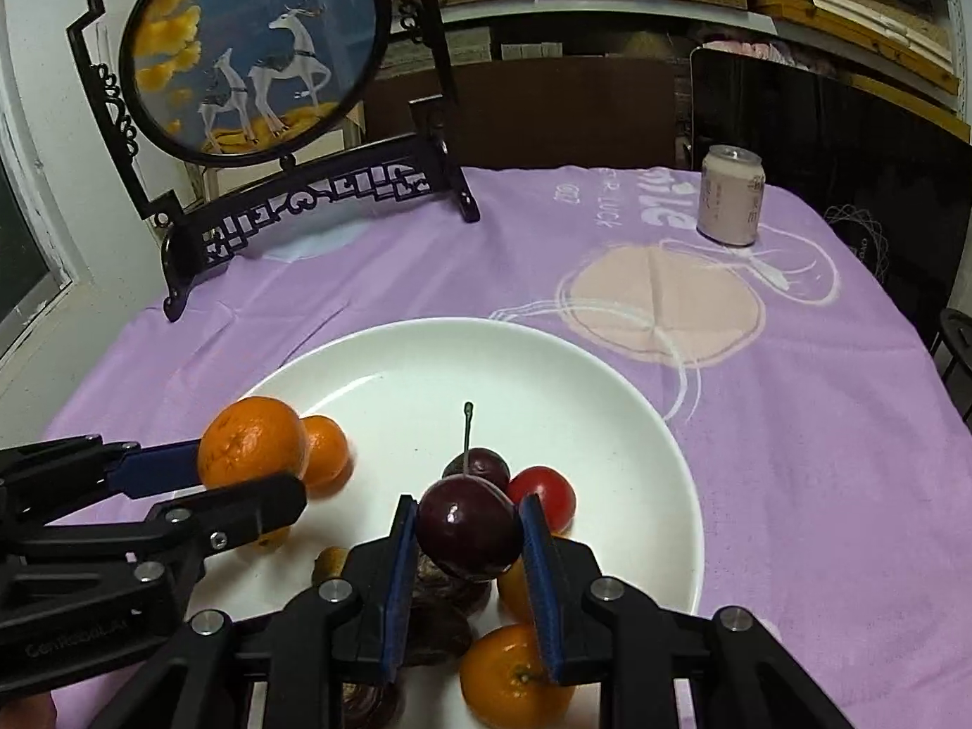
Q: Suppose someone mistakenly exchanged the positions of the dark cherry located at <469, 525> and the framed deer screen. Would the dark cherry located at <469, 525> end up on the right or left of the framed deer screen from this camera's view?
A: left
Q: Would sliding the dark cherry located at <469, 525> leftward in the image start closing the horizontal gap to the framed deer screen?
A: yes
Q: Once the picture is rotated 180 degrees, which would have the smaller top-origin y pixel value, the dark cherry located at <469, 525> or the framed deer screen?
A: the dark cherry
